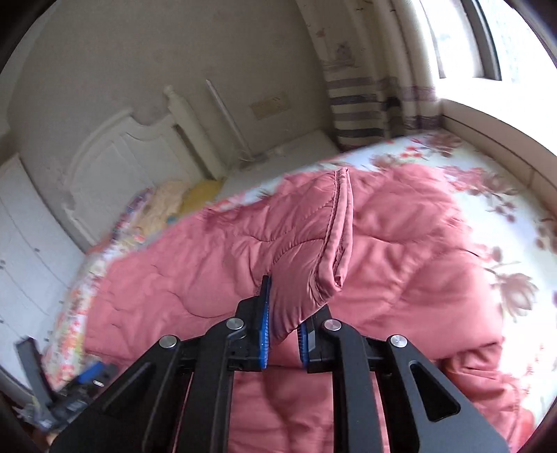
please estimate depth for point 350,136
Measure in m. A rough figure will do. 0.68
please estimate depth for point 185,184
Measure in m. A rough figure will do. 1.08
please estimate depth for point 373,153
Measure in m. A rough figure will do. 0.33
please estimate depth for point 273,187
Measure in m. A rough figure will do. 0.38
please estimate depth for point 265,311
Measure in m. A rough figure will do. 0.09
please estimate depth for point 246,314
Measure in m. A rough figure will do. 0.08
